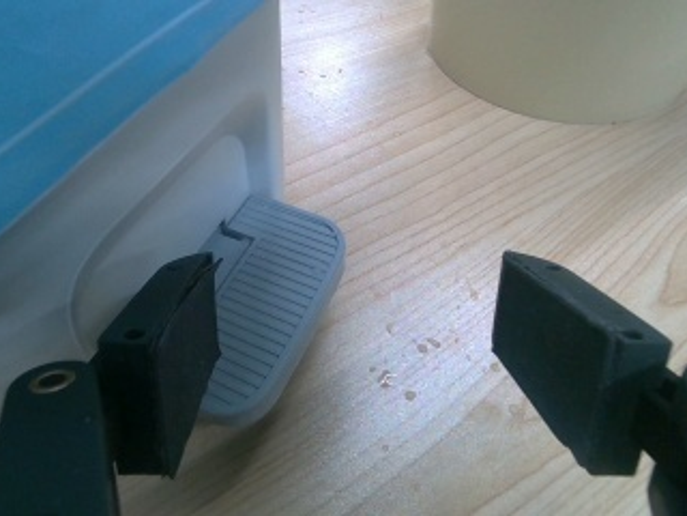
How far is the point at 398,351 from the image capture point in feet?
0.52

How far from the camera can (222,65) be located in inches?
3.95

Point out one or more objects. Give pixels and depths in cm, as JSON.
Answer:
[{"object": "grey pedal", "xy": [275, 291], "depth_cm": 13.8}]

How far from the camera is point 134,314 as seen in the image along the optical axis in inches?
2.88

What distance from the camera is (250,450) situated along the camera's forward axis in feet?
0.45

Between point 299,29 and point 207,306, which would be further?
point 299,29

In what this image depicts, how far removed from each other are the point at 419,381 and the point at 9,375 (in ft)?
0.38

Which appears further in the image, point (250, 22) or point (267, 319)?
point (267, 319)

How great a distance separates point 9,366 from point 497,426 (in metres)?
0.13

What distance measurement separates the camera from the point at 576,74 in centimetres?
21.5

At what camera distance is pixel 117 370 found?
6.6 cm

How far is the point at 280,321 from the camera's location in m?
0.13

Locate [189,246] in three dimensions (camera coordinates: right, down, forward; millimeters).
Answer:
(-45, -3, 132)

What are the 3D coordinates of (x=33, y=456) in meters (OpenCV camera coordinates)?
(-0.035, 0.022, 0.049)

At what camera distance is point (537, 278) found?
0.301 feet

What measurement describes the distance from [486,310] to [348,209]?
0.07 metres

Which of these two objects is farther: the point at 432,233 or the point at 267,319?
the point at 432,233

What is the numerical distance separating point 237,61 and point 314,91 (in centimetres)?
14.1
